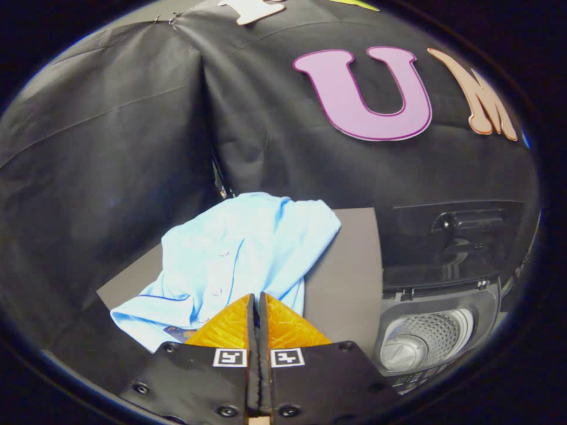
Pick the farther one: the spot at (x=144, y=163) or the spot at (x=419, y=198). The spot at (x=419, y=198)
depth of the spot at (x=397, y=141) 376 mm
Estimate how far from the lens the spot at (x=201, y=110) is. 419 mm
